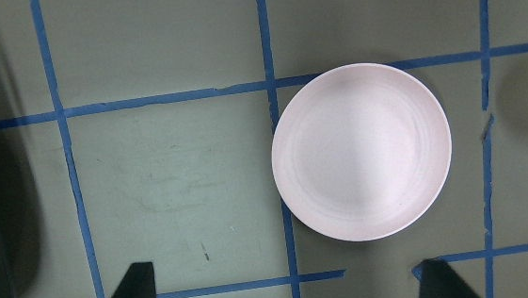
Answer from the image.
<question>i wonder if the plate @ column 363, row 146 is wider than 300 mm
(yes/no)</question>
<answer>No.</answer>
